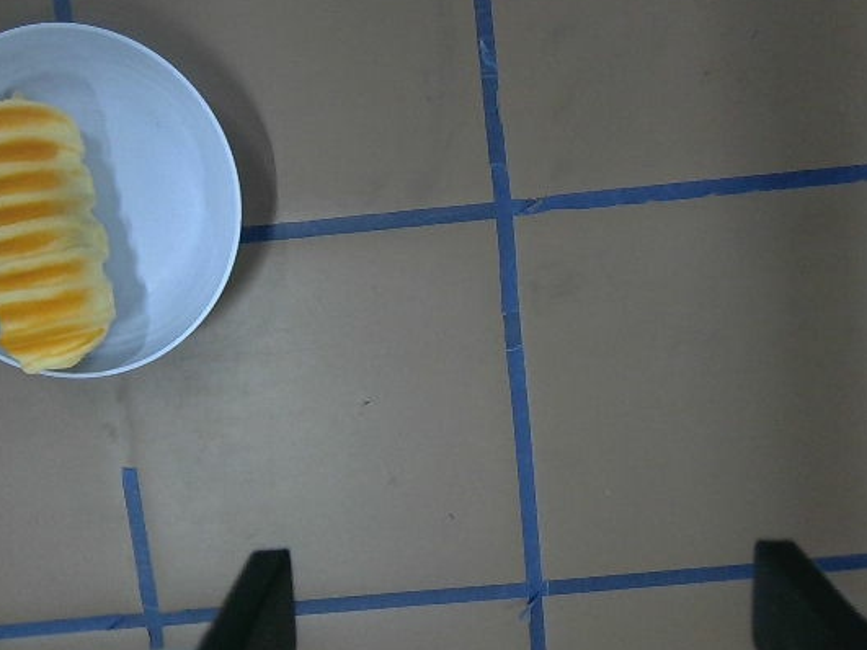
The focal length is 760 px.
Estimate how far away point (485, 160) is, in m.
0.447
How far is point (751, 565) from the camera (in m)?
0.475
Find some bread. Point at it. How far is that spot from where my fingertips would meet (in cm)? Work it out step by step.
Where the fingertips would meet: at (517, 562), depth ≈ 16.0 cm
Bread: at (43, 240), depth ≈ 41.4 cm
Ahead = object depth − fingertip depth = 41.4 − 16.0 = 25.4 cm
Right of the fingertips ≈ -24.0 cm
Down from the fingertips ≈ -8.4 cm
Straight-line distance = √(ahead² + right² + down²) = √(25.4² + (-24.0)² + (-8.4)²) = 35.9 cm
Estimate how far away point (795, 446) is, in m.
0.465
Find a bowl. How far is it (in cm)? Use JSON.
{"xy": [159, 159], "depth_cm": 45.0}
